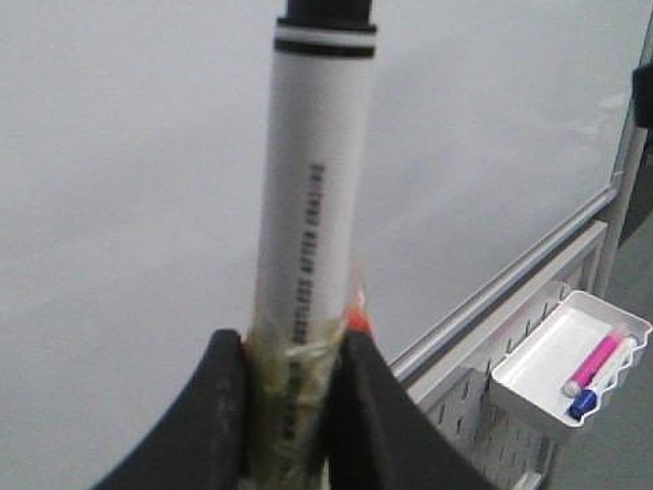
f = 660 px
sensor-to-point (x=206, y=275) distance - 275 mm.
sensor-to-point (x=166, y=133) distance - 232 mm.
sensor-to-point (x=513, y=385) distance - 643 mm.
sensor-to-point (x=422, y=119) distance - 367 mm.
sensor-to-point (x=392, y=149) distance - 354 mm.
